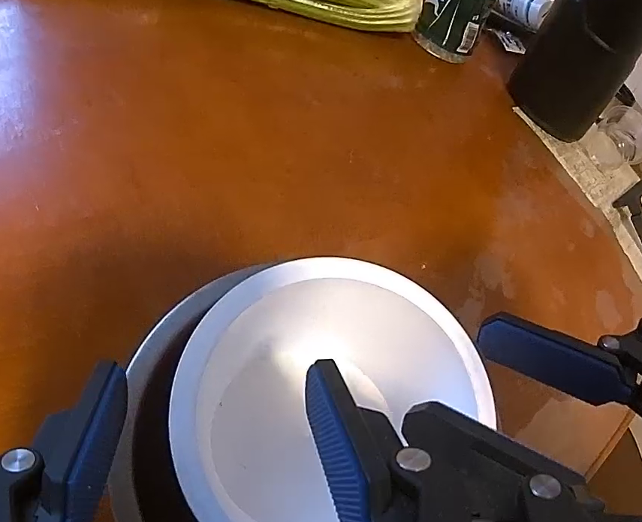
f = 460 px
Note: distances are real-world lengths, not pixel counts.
Straight-line distance, point [582, 302] to point [383, 193]: 6.7 inches.
The camera's distance to point [502, 349] comes out to 6.0 inches.
The distance from the camera to point [266, 472] is 5.2 inches.
From the viewpoint of this photo, point [486, 106] is 15.6 inches away.
